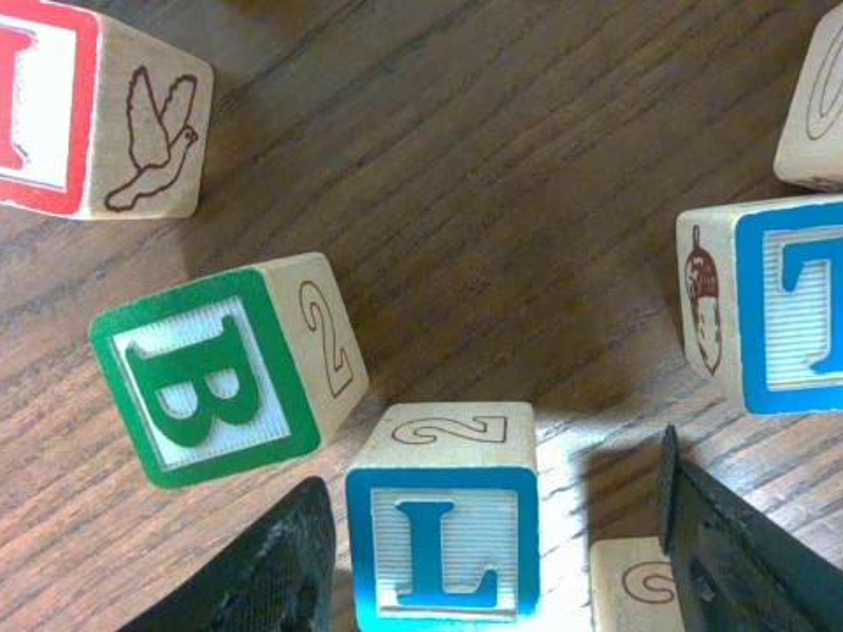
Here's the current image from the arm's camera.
Measure the width of the cube at pixel (230, 353) from the image.

3.9 cm

